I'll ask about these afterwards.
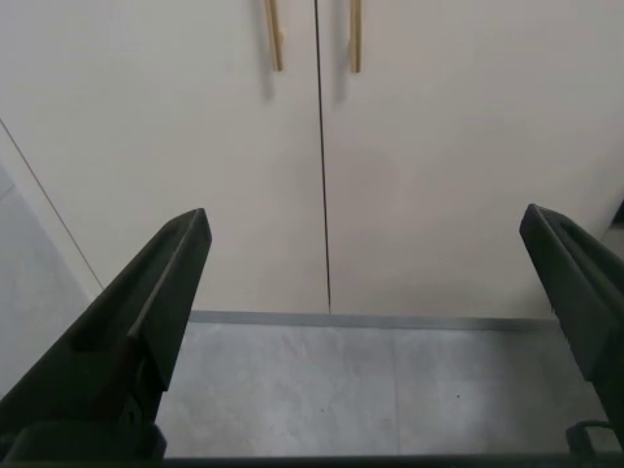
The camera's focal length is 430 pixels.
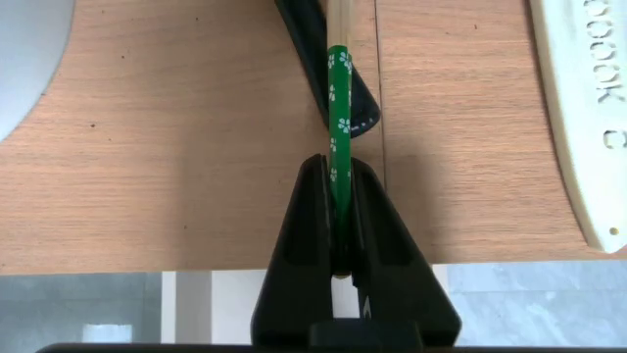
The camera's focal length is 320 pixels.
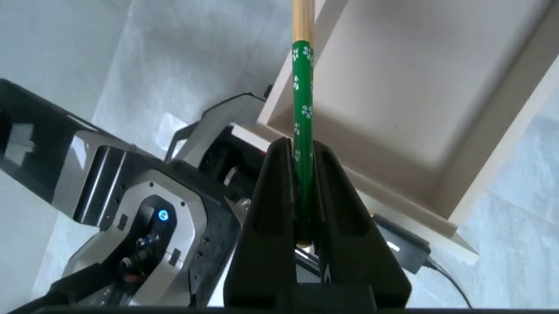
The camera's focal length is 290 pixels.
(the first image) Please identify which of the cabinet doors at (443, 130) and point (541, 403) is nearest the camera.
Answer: the cabinet doors at (443, 130)
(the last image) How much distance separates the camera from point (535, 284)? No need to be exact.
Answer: 34 inches
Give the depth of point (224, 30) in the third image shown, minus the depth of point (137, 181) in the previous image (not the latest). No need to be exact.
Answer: 34 inches
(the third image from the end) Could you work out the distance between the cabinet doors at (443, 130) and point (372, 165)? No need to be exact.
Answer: 4 inches
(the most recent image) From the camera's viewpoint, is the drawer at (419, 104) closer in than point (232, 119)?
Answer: yes
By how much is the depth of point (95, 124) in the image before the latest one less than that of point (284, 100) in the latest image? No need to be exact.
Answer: 14 inches
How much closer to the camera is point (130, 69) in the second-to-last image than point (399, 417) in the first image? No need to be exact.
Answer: 22 inches
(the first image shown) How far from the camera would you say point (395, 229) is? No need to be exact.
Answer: 24 inches
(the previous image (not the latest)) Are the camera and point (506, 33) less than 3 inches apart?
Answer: no
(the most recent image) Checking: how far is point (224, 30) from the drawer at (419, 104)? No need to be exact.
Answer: 30 inches
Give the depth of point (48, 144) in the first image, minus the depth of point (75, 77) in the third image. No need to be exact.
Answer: -21 inches
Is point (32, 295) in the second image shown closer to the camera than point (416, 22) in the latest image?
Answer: no
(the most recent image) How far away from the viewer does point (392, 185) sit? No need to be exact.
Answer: 23 inches
